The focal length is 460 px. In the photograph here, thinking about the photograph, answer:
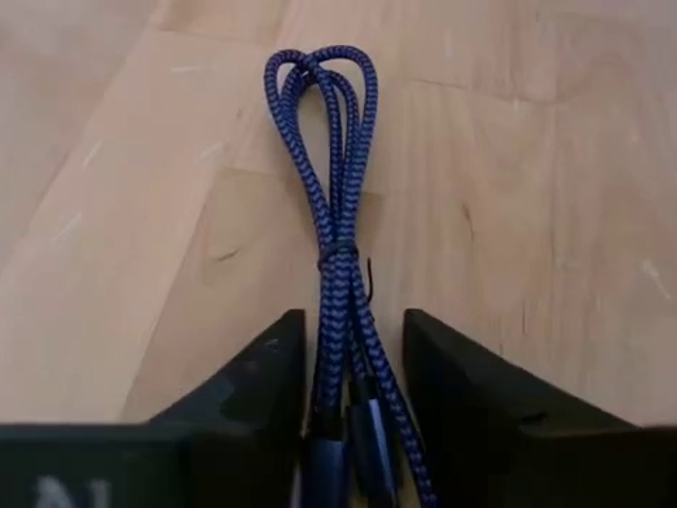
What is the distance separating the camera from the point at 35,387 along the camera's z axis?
0.340 feet

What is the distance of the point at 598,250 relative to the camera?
0.12m

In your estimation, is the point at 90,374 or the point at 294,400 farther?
the point at 90,374

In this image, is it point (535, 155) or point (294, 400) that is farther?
point (535, 155)

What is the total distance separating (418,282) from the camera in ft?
0.39

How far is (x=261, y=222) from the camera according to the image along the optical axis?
0.12m

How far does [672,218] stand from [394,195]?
7.5 cm

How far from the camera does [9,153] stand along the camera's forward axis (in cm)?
13.2

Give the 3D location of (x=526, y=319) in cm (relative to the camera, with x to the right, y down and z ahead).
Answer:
(4.6, 1.6, 11.4)

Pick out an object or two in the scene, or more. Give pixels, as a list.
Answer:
- blue-purple USB-C cable [340,168]

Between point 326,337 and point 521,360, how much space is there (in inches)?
1.89

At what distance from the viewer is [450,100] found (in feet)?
0.47

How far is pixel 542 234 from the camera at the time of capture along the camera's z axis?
12.5cm

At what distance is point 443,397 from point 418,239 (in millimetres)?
51

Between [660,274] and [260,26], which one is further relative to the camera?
[260,26]

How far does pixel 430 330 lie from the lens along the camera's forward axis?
92mm

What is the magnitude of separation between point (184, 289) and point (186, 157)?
42 millimetres

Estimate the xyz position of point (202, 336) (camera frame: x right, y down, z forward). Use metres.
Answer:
(-0.034, 0.020, 0.110)
